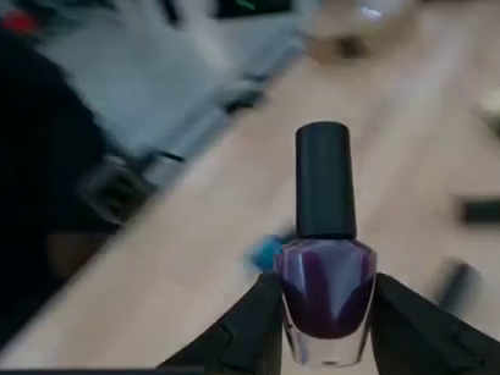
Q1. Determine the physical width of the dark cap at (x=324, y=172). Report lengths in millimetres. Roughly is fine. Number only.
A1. 14

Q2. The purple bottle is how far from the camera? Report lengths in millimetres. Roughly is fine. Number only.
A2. 91

